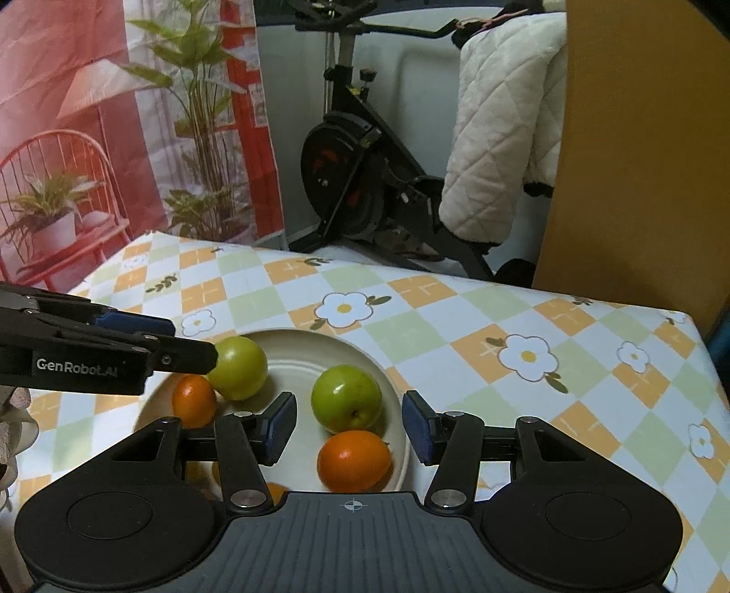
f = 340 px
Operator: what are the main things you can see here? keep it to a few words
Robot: fruit, plate, table, exercise bike, white quilted cloth, plant backdrop, gripper
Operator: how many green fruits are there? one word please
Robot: two
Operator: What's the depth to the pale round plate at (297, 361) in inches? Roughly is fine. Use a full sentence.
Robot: The distance between the camera and the pale round plate at (297, 361) comes out to 11 inches.
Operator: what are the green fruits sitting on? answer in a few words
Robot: on a pale round plate
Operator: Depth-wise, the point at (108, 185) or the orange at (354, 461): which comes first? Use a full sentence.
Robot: In the comparison between the point at (108, 185) and the orange at (354, 461), the closer to the camera is the orange at (354, 461).
